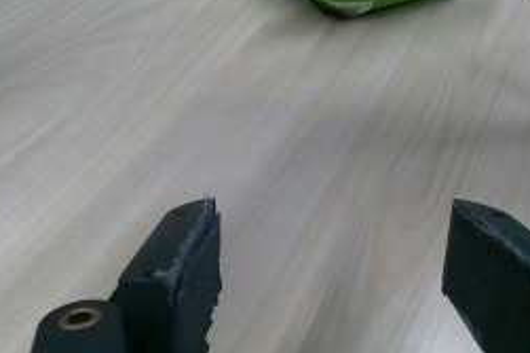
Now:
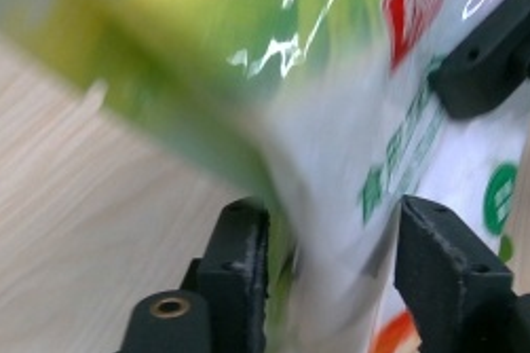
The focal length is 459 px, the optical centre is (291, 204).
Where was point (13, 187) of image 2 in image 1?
[52, 0]
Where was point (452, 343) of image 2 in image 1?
on the gripper
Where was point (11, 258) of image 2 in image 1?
[55, 40]
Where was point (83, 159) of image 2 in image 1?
out of view
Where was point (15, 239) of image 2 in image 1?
[57, 30]
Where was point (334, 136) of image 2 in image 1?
out of view
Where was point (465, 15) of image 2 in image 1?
out of view
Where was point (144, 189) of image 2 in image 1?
[157, 3]
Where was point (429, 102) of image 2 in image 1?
out of view
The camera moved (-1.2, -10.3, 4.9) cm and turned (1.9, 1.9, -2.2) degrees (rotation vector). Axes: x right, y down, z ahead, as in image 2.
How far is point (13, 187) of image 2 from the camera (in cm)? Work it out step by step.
In image 1: (52, 0)
Lens distortion: small
Without the rotation = (52, 0) rotated by (-1.9, -1.9, 2.2) degrees = (44, 5)
Disparity in y = 5 - 187 = -182 px
Pixels from centre = 5 - 204 = -199 px
Depth = (focal length * move down - pixels from centre * move ahead) / disparity = (459 * (-10.3) - (-199) * 4.9) / (-182) = (-4727.7 - (-975.1)) / (-182) = -3752.6 / (-182) = 20.6 cm
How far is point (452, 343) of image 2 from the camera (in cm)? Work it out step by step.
In image 1: it moves with the camera, so can't triangulate
Estimated depth ~ 7.4 cm
